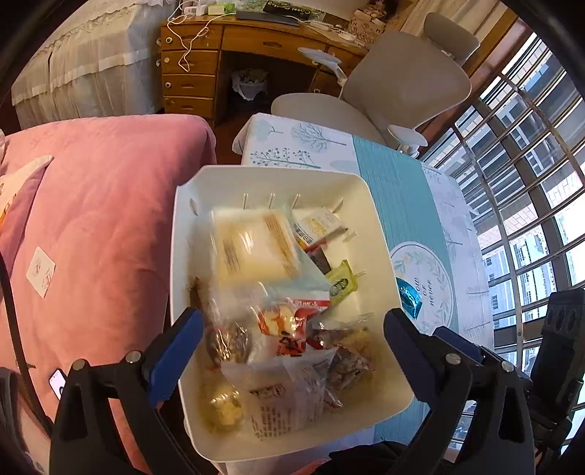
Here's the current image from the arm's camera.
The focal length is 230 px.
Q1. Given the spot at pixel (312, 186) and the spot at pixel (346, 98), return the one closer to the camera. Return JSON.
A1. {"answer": "spot at pixel (312, 186)"}

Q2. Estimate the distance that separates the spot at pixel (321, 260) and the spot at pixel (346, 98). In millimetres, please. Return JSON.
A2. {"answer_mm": 975}

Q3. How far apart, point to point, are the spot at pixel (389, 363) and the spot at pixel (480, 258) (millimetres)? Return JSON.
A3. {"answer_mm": 487}

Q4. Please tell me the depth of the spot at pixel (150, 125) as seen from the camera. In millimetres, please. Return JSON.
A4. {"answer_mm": 479}

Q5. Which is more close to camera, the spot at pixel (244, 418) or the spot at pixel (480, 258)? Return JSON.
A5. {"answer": "spot at pixel (244, 418)"}

